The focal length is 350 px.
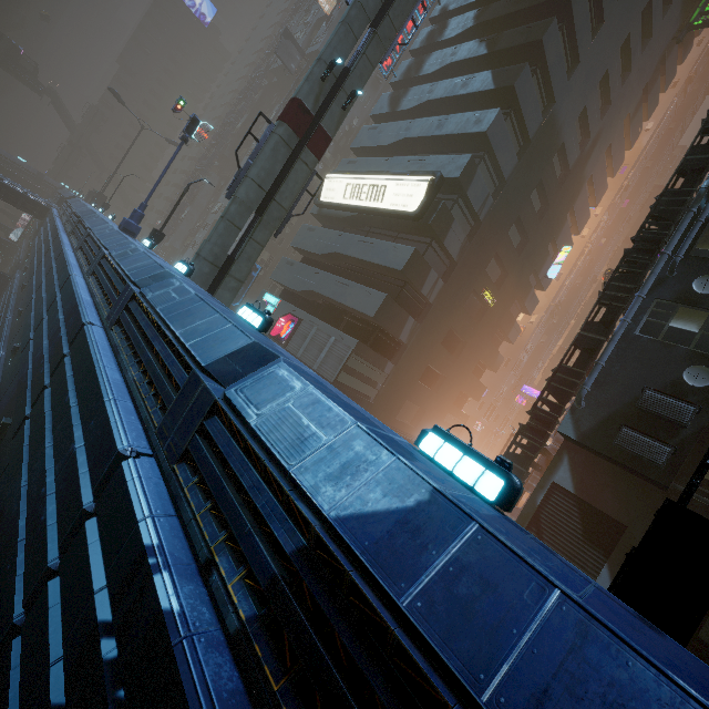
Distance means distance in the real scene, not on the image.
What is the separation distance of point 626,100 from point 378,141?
20411mm

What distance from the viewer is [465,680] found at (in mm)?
2152

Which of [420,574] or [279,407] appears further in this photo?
[279,407]

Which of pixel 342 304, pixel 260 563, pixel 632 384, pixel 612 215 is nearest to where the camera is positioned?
pixel 260 563

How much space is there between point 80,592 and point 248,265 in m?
12.7

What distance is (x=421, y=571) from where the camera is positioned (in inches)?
106

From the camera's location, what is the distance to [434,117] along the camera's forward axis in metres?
22.7

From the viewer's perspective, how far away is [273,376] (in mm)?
5051

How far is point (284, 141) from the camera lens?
13977 millimetres

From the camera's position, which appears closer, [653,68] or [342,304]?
[342,304]

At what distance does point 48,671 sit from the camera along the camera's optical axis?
3982 millimetres

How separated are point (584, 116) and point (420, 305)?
1905cm

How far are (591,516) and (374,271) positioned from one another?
1653 centimetres

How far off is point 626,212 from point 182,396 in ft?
194

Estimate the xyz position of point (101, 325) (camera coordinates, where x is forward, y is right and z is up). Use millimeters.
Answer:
(9555, -6823, 791)

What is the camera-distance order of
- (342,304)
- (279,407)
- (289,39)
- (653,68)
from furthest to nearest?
1. (289,39)
2. (653,68)
3. (342,304)
4. (279,407)

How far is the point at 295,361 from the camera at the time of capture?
636 centimetres

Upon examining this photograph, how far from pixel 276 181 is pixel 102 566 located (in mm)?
13860

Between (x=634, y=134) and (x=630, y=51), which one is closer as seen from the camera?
(x=630, y=51)

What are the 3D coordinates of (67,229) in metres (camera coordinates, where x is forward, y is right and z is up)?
(23.48, -19.04, 8.26)

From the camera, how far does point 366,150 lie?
2688 cm

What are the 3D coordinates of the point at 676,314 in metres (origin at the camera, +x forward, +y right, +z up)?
(11.02, 10.00, 1.26)

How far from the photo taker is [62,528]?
204 inches
